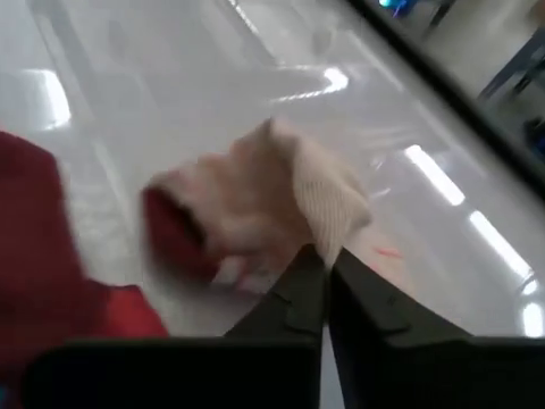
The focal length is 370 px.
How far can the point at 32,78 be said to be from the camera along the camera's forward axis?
0.635 feet

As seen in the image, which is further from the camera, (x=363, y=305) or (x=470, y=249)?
(x=470, y=249)

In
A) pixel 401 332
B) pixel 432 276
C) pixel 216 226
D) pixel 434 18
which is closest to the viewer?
pixel 401 332

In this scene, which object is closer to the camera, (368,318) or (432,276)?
(368,318)

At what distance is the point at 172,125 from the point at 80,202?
0.07m

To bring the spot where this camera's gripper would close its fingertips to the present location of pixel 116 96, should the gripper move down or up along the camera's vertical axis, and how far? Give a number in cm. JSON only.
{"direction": "up", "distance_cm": 7.8}

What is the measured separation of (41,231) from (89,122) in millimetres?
73

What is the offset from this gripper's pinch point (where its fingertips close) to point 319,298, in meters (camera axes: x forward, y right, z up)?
(-0.036, -0.006, -0.001)

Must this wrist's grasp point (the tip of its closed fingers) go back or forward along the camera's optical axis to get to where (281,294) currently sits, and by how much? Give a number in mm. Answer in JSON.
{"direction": "back", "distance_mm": 35}

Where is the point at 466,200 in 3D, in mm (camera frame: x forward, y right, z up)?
(252, 136, 3)

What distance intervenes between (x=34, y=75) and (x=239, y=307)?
161mm

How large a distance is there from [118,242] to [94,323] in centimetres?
3.8

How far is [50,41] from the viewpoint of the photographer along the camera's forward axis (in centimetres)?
21.5

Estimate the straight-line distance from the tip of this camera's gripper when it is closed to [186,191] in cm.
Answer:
6.9

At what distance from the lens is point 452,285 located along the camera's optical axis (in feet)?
0.66

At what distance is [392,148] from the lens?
10.28 inches

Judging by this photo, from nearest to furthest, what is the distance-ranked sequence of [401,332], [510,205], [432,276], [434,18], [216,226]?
[401,332]
[216,226]
[432,276]
[510,205]
[434,18]

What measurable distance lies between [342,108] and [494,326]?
17.1 centimetres

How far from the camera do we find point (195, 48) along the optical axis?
258mm

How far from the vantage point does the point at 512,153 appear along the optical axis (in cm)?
29.8

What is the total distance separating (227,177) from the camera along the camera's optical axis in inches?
5.94

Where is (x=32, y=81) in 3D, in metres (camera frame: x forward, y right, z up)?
(0.193, -0.123, 0.063)

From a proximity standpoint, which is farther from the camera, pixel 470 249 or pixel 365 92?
pixel 365 92

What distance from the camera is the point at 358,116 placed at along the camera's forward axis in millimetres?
272

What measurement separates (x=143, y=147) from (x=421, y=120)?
0.22 meters

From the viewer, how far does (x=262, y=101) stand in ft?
0.81

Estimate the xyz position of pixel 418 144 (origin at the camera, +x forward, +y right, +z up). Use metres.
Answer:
(0.276, 0.111, 0.045)
